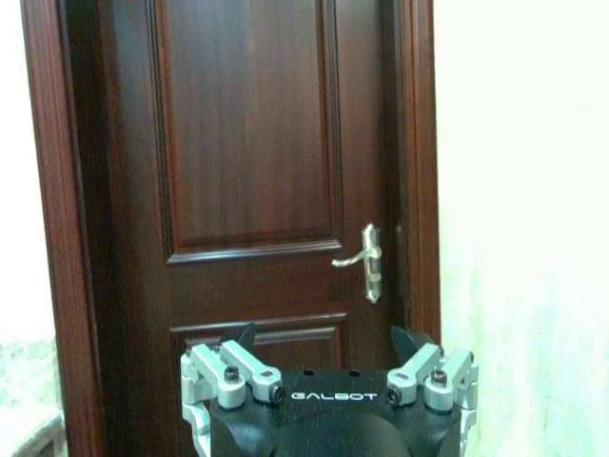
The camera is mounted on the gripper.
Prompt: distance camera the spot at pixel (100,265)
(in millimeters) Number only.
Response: 690

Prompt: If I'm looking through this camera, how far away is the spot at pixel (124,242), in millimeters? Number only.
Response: 749

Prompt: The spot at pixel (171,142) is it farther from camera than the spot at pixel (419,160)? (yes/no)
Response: Yes

